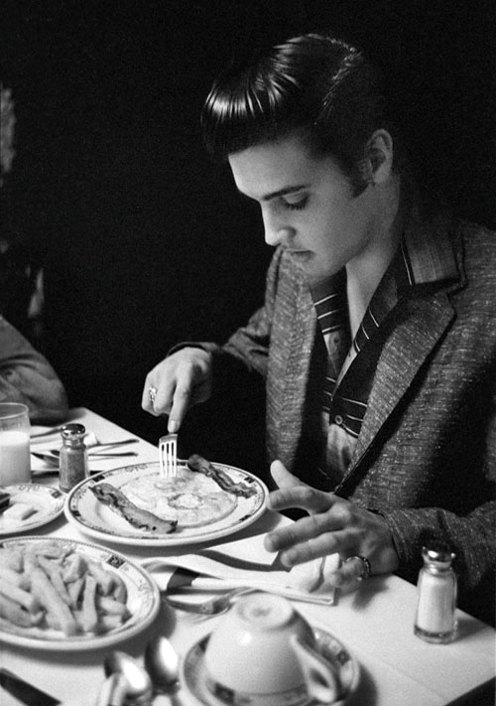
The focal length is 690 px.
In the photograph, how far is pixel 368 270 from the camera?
143 centimetres

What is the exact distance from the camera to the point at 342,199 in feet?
4.29

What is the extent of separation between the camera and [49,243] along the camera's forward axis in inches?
74.2

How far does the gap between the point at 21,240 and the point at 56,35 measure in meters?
0.54

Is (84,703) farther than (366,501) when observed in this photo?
No

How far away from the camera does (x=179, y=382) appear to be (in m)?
1.48

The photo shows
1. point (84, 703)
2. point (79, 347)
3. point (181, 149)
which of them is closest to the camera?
point (84, 703)

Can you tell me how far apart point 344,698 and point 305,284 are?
1.08 meters

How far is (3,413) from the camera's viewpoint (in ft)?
4.47

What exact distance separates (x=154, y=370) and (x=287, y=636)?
0.97m

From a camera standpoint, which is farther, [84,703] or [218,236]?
[218,236]

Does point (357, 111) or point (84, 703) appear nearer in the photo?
point (84, 703)

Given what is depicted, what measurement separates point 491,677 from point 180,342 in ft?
3.85

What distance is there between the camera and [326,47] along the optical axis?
4.03ft

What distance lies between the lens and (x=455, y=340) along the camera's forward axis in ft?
4.06

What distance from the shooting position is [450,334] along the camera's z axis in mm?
1249

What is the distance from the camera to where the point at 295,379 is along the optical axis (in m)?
1.57

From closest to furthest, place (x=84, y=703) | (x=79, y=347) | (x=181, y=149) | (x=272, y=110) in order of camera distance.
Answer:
(x=84, y=703)
(x=272, y=110)
(x=181, y=149)
(x=79, y=347)

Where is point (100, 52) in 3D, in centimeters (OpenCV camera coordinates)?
(-36, -73, 169)

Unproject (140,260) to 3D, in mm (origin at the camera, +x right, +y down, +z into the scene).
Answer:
(-268, -230, 1724)

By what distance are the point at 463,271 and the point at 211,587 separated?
2.42ft

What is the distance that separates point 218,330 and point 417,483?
0.72 metres

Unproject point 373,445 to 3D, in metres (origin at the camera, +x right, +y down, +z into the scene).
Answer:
(0.24, 0.17, 1.31)
